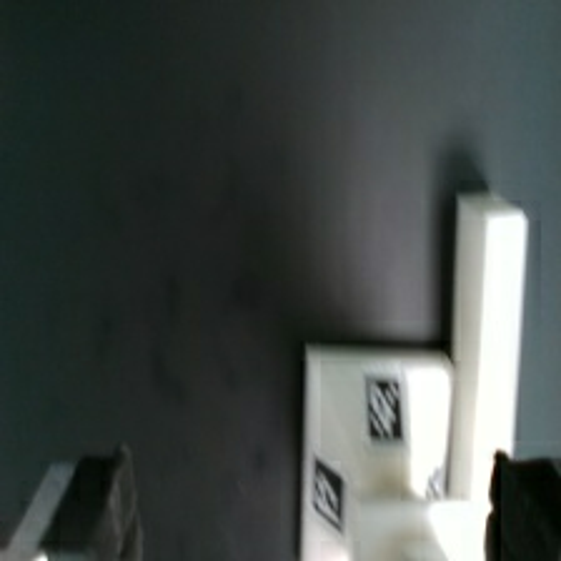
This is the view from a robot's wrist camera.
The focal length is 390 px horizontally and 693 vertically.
1. Range to point (259, 184)?
Its depth is about 22.2cm.
2. Tell me how far into the scene point (106, 381) sits, measured from the camera.
About 23.4cm.
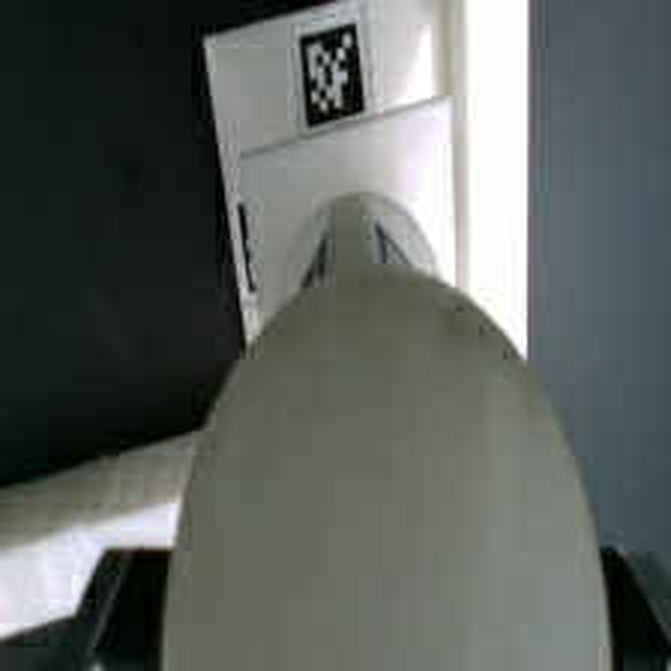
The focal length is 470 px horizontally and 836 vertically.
3. Range to point (645, 369)?
Its depth is about 21.7cm.
4. Tell me how far into the scene point (645, 331) sits, measured from the camera.
About 21.3cm.
